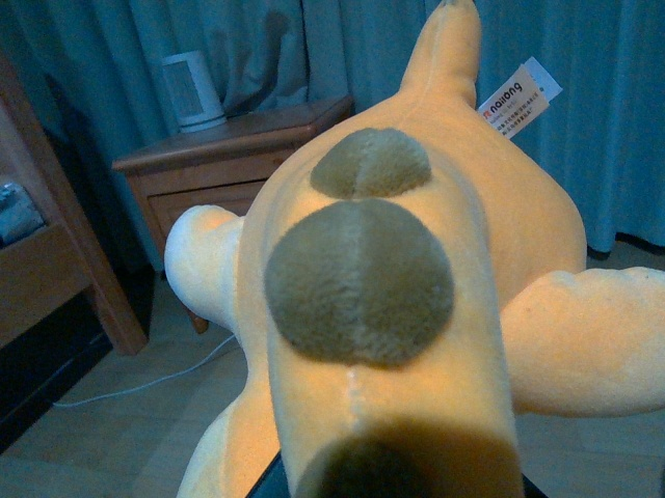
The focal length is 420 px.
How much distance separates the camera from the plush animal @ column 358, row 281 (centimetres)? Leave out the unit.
5.5
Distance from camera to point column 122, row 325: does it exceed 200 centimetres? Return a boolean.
false
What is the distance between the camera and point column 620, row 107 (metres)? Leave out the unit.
0.879
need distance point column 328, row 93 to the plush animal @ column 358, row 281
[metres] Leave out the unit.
1.036
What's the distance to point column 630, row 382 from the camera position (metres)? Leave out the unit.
0.101
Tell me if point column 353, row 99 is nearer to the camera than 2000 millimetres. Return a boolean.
true
